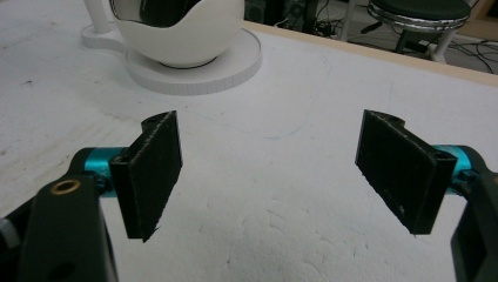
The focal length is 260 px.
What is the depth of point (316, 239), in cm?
16.4
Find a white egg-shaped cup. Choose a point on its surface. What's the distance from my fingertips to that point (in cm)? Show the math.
Where the fingertips would meet: pixel (268, 155), depth ≈ 11.2 cm
White egg-shaped cup: pixel (186, 45), depth ≈ 23.9 cm
Ahead = object depth − fingertip depth = 23.9 − 11.2 = 12.7 cm
Right of the fingertips ≈ -6.8 cm
Down from the fingertips ≈ -9.6 cm
Distance = √(ahead² + right² + down²) = √(12.7² + (-6.8)² + (-9.6)²) = 17.3 cm
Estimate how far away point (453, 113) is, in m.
0.255
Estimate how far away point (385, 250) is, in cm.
15.9
